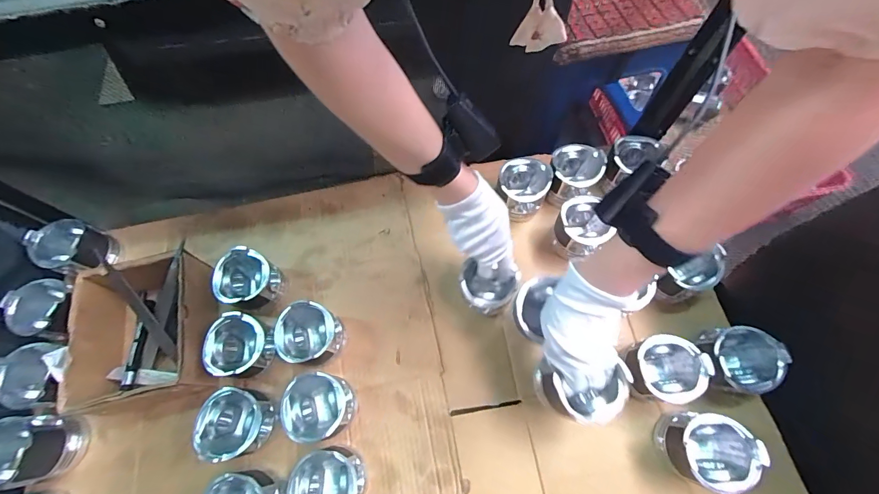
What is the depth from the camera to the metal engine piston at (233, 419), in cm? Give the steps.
Edges: (194, 424), (274, 424)
Actual size parallel to the image plane ≈ 10.6 cm
Size in the image = 274 - 194 = 80 px
Focal length ≈ 370 px
Distance = focal length × actual size / size in the image = 370 × 10.6 / 80 = 49.0 cm
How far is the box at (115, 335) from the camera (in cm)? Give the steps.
Edges: (59, 410), (209, 266)
Actual size parallel to the image plane ≈ 30.0 cm
Size in the image = √((209 - 59)² + (410 - 266)²) = 208 px
Distance = focal length × actual size / size in the image = 370 × 30.0 / 208 = 53.4 cm
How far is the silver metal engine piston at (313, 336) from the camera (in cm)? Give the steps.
Edges: (272, 332), (344, 332)
Actual size parallel to the image plane ≈ 10.6 cm
Size in the image = 344 - 272 = 72 px
Distance = focal length × actual size / size in the image = 370 × 10.6 / 72 = 54.5 cm
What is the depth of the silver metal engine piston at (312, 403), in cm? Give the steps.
Edges: (279, 406), (356, 406)
Actual size parallel to the image plane ≈ 10.4 cm
Size in the image = 356 - 279 = 77 px
Distance = focal length × actual size / size in the image = 370 × 10.4 / 77 = 50.0 cm
